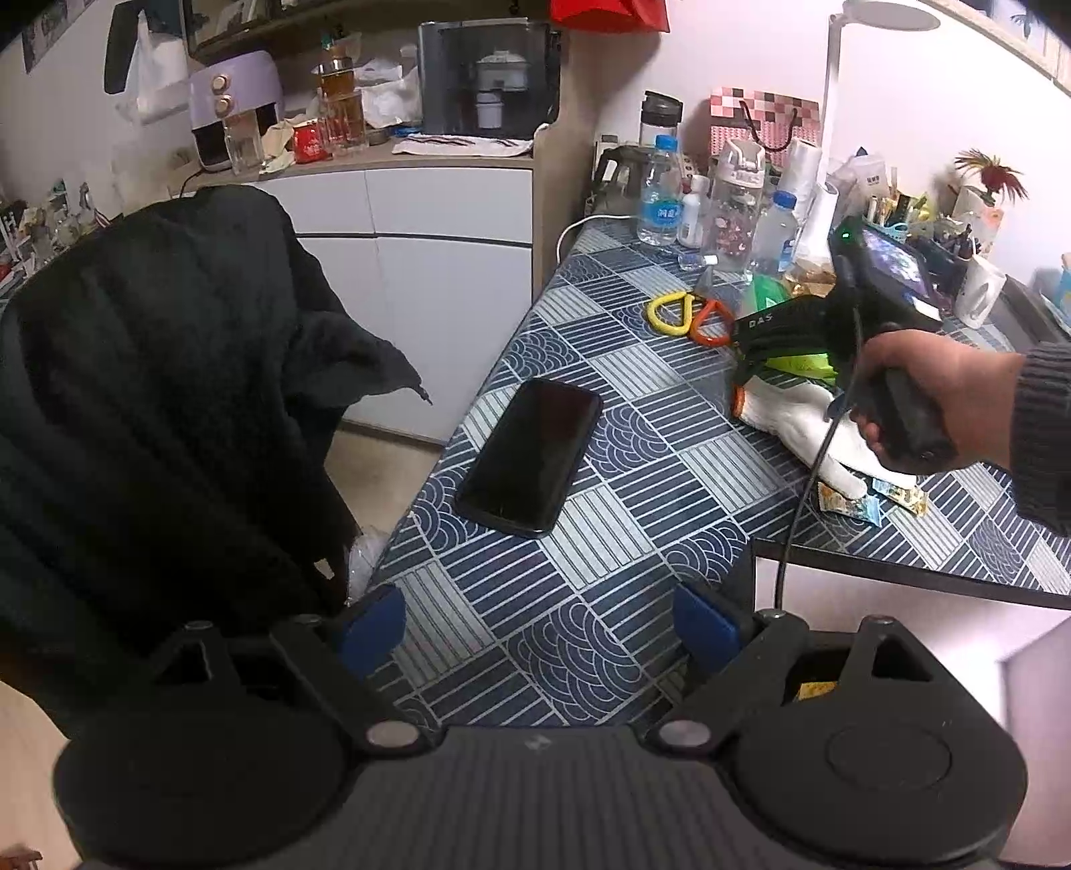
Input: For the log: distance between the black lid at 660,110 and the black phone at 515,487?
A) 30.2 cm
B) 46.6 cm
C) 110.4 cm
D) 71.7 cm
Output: D
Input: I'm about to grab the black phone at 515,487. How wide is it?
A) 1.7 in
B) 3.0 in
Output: B
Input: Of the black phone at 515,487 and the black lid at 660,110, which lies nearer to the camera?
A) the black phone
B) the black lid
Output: A
